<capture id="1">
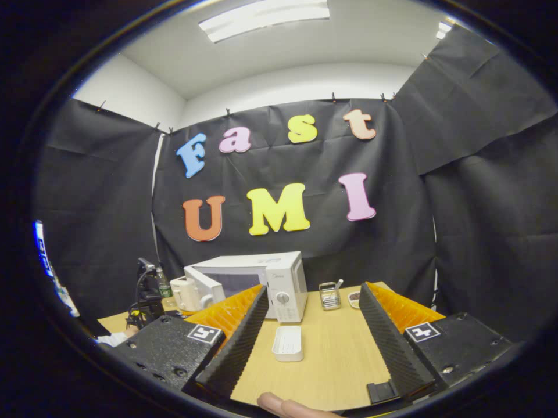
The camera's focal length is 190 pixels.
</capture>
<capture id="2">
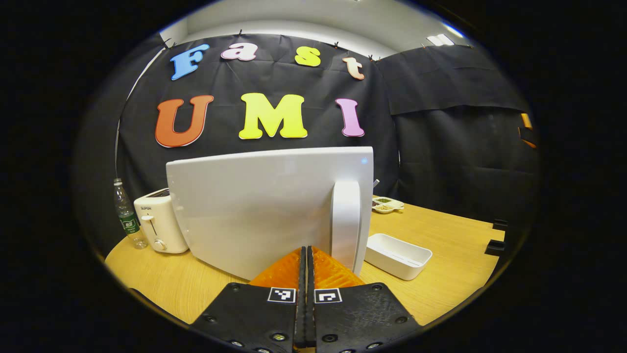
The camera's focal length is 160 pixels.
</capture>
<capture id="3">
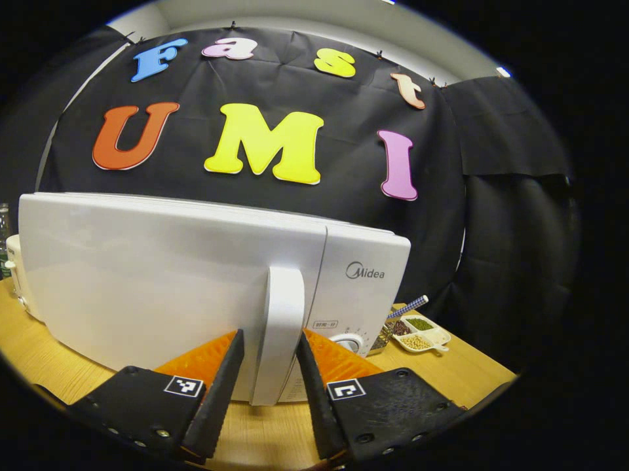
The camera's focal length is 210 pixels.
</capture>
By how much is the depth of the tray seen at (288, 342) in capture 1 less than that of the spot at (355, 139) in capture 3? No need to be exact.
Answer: 0.26m.
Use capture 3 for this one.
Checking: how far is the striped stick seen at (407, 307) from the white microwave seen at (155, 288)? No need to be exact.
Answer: Around 0.31m.
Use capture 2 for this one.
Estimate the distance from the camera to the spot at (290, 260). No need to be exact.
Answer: Around 0.12m.
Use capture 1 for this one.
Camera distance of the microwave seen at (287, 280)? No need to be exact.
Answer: Around 0.54m.
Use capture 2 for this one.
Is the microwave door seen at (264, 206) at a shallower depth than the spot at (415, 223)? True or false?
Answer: True.
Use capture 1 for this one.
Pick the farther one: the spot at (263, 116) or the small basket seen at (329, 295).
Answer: The spot at (263, 116).
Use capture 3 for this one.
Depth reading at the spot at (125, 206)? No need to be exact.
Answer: Around 0.10m.
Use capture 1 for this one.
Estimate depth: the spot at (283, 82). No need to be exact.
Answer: Around 1.48m.
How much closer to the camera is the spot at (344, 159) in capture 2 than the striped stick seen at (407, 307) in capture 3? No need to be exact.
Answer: 0.15m.
